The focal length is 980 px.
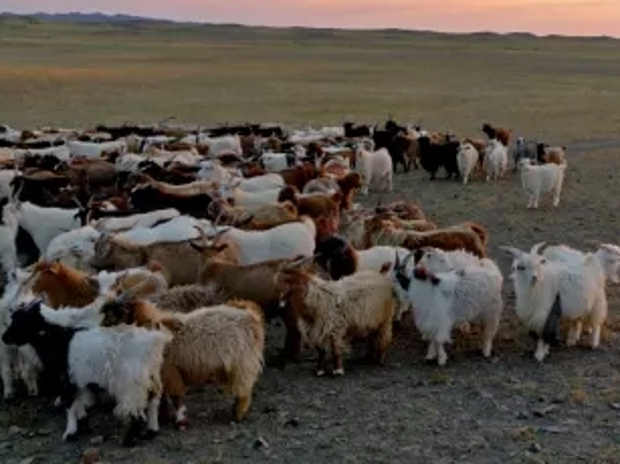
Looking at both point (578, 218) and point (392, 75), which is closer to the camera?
point (578, 218)

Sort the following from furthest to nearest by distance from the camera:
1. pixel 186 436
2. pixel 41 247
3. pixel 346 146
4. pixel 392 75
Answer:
pixel 392 75 > pixel 346 146 > pixel 41 247 > pixel 186 436

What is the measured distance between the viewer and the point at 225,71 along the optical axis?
232ft

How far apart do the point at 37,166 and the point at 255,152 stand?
4957 millimetres

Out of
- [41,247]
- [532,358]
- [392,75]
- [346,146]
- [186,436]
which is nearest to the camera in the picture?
[186,436]

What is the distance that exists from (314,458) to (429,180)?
1510 centimetres

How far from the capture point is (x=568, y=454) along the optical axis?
732cm

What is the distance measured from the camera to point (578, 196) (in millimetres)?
19205

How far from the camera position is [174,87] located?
183 ft

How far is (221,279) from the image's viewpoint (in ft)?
32.8

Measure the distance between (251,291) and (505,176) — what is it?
13.7 meters

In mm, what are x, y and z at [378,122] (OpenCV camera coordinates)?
(2599, -4102, 36303)

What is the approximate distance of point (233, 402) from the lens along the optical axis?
8577mm

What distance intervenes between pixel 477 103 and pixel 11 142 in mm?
26813

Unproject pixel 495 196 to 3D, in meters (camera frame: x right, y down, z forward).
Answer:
(3.77, -0.71, 19.55)

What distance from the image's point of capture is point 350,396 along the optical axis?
28.8 feet

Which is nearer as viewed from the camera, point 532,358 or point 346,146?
point 532,358

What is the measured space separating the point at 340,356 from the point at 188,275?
2306 mm

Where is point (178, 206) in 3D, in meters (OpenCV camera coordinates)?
(-1.77, -0.37, 13.94)

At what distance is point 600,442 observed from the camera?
7.48 meters

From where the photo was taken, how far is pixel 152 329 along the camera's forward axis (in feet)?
26.1

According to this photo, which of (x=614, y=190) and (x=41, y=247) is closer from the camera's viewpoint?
(x=41, y=247)

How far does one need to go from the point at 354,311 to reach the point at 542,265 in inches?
75.8
